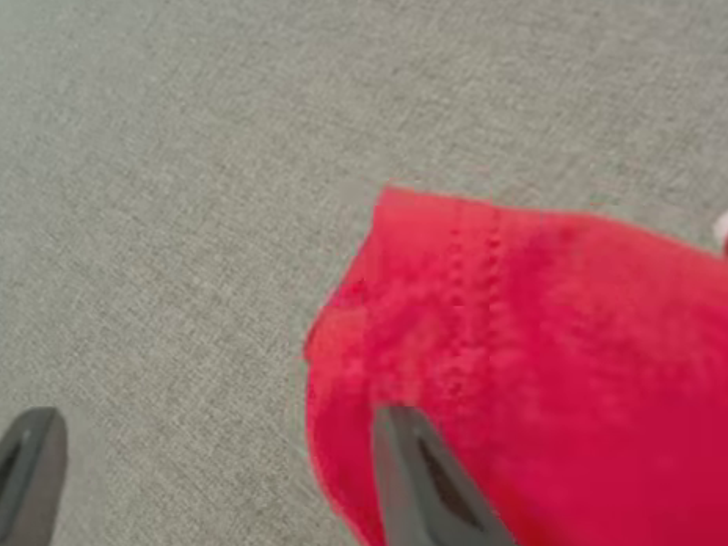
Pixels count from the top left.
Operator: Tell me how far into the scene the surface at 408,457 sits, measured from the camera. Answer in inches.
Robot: About 3.8 in from the camera.
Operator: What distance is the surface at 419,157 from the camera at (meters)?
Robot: The camera is 0.218 m from the surface at 419,157.
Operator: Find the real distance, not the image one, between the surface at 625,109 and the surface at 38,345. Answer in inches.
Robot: Just about 7.4 in.
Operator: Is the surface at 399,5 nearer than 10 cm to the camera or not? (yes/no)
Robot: No.
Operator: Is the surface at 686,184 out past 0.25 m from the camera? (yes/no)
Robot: No.
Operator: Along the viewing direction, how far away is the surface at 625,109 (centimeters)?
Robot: About 20.0 cm.
